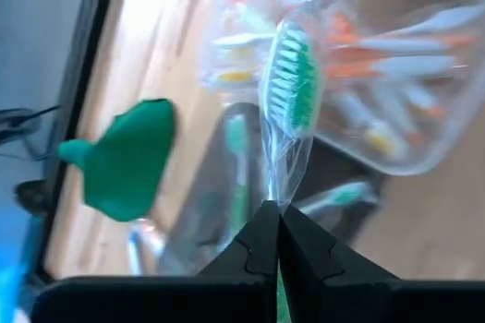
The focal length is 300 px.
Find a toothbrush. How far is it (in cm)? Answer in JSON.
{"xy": [395, 111], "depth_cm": 23.3}
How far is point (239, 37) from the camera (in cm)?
23.1
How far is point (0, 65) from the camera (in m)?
2.087
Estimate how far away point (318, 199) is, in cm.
27.9
